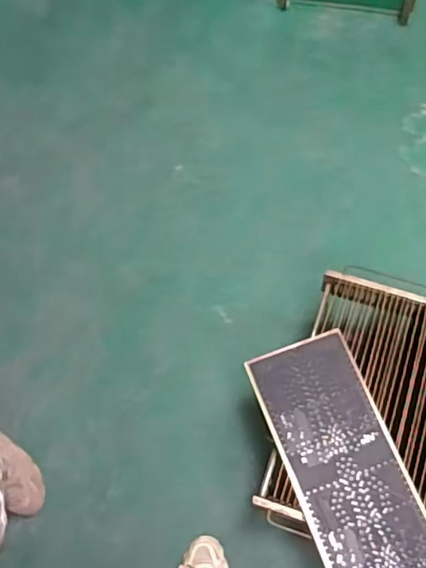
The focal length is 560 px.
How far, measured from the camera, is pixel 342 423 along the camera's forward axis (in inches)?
44.57

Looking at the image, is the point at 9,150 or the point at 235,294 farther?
the point at 9,150

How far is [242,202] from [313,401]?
0.747 metres

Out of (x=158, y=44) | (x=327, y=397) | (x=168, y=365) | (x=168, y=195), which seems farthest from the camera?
(x=158, y=44)

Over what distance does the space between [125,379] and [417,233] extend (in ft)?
2.983

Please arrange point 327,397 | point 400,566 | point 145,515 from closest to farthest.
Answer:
point 400,566 → point 327,397 → point 145,515

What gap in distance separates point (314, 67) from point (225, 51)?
282 millimetres

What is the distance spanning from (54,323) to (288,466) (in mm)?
789

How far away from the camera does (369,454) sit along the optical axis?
1.094m

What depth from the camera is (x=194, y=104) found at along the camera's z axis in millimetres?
1815

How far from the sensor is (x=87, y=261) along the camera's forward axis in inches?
65.09

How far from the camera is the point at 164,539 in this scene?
49.69 inches

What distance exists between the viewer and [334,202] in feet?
5.558

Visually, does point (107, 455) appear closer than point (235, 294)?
Yes

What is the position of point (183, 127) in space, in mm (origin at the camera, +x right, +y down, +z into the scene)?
(-77, -450, 1795)

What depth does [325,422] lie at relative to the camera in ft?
3.722

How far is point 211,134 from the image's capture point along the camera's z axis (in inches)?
70.22

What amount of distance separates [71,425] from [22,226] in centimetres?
62.1

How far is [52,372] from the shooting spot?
4.876ft

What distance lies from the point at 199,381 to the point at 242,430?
168 millimetres

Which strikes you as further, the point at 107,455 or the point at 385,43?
the point at 385,43

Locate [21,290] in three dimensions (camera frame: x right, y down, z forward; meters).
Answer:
(-0.521, 0.033, 1.617)

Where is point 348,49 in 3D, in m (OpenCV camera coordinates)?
(0.445, -0.732, 1.915)
